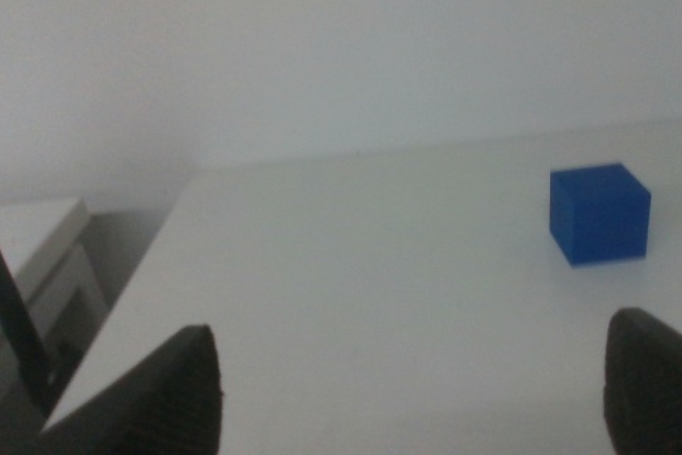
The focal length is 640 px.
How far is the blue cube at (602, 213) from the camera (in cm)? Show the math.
Physical size: about 7.0 cm
Endpoints: (550, 220), (650, 208)
Size in pixels = sqrt((650 - 550)^2 + (220 - 208)^2) = 101 px
Depth = focal length * physical size / size in pixels = 640 * 7.0 / 101 = 44.4 cm
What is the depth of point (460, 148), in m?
0.65
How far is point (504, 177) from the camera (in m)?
0.57
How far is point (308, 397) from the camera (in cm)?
36.0
